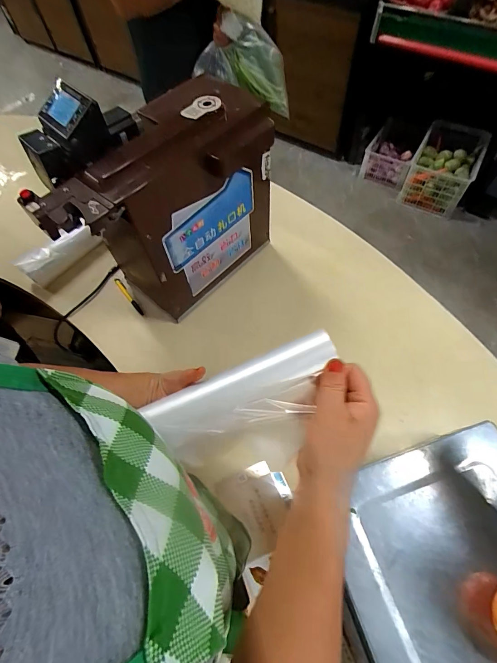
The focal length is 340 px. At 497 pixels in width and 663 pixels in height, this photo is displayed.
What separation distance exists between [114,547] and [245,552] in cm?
33.2

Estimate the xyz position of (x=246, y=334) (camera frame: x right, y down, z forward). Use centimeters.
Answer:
(-0.5, 0.8, 79.7)

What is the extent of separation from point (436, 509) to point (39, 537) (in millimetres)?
466

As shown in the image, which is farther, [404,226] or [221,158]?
[404,226]

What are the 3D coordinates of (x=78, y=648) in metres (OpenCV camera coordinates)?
(-0.080, 0.150, 0.160)

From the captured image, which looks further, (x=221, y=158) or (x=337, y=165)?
(x=337, y=165)

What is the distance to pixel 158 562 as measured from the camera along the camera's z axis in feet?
0.653

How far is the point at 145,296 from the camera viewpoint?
80.9cm

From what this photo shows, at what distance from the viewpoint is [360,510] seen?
17.79 inches

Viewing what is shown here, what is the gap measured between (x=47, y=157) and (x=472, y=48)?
1.710m

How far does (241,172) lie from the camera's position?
24.31 inches

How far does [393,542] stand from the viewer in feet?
1.430

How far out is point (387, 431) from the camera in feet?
2.131

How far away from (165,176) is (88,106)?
13.6 cm

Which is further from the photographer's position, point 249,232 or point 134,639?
point 249,232

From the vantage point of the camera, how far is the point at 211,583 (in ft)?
0.744

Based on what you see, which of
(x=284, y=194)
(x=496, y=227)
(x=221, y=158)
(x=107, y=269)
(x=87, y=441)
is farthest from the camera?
(x=496, y=227)

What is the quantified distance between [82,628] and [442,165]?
2052mm

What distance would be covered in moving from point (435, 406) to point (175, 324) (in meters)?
0.563

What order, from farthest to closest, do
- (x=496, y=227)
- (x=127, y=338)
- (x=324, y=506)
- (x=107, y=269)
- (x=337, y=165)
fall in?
(x=337, y=165) > (x=496, y=227) > (x=107, y=269) > (x=127, y=338) > (x=324, y=506)

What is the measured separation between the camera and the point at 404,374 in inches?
27.51

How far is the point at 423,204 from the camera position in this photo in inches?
67.57

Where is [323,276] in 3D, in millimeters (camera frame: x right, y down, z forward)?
(189, -139, 852)
